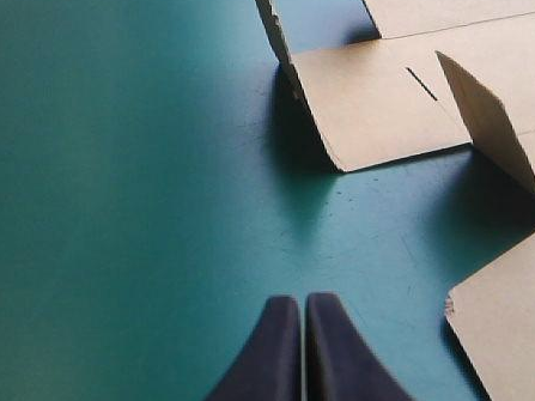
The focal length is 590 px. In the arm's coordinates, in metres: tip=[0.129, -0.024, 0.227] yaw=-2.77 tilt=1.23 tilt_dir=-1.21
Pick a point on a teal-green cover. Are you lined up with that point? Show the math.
Teal-green cover: pixel (98, 189)
Going straight down, the gripper lands: below the image
Gap right in the image ≈ -0.137 m
Gap up in the image ≈ 0.247 m
Image right, in the arm's axes = (cos(yaw), sin(yaw)) = (cos(-2.77), sin(-2.77)) = (-0.932, -0.363)
Image up, in the arm's axes = (-sin(yaw), cos(yaw)) = (0.363, -0.932)
Move = gap right × image right + gap up × image up = -0.137 × (-0.932, -0.363) + 0.247 × (0.363, -0.932) = (0.217, -0.180) m
Goal = tip + move = (0.129, -0.024) + (0.217, -0.180) = (0.346, -0.204) m
Length of the move = √(0.217² + (-0.180)²) = 0.282 m
Lined up (within 0.02 m)? 0.282 ≥ 0.02, so no
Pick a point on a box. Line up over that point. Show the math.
Box: pixel (391, 122)
Going straight down, the gripper lands: below the image
Gap right in the image ≈ 0.078 m
Gap up in the image ≈ 0.311 m
Image right, in the arm's axes = (cos(yaw), sin(yaw)) = (cos(-2.77), sin(-2.77)) = (-0.932, -0.363)
Image up, in the arm's axes = (-sin(yaw), cos(yaw)) = (0.363, -0.932)
Move = gap right × image right + gap up × image up = 0.078 × (-0.932, -0.363) + 0.311 × (0.363, -0.932) = (0.040, -0.318) m
Goal = tip + move = (0.129, -0.024) + (0.040, -0.318) = (0.169, -0.342) m
Length of the move = √(0.040² + (-0.318)²) = 0.321 m
Lined up already (within 0.02 m)? 0.321 ≥ 0.02, so no
